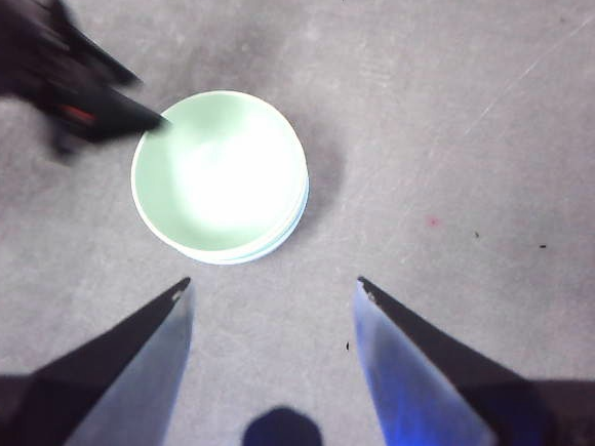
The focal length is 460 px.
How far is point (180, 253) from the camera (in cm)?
42.3
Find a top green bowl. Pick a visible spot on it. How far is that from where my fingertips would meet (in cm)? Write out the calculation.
Where the fingertips would meet: pixel (274, 289), depth ≈ 13.4 cm
Top green bowl: pixel (220, 176), depth ≈ 42.4 cm
Forward = object depth - fingertip depth = 42.4 - 13.4 = 29.0 cm
Right of the fingertips ≈ -5.0 cm
Down from the fingertips ≈ -4.8 cm
Distance = sqrt(forward^2 + right^2 + down^2) = sqrt(29.0^2 + (-5.0)^2 + (-4.8)^2) = 29.8 cm
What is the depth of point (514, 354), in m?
0.360
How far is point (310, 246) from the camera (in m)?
0.412
